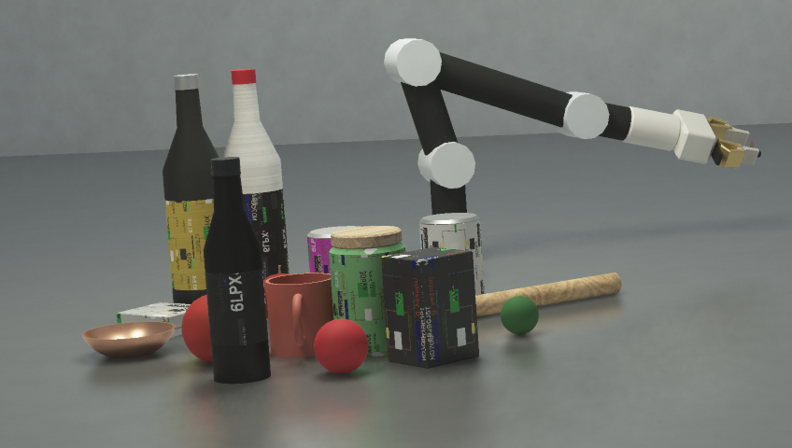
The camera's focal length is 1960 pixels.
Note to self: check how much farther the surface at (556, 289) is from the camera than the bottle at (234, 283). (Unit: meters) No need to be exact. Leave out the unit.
0.3

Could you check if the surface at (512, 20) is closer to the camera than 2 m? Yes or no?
No.

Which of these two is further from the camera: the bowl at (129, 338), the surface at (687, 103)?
surface at (687, 103)

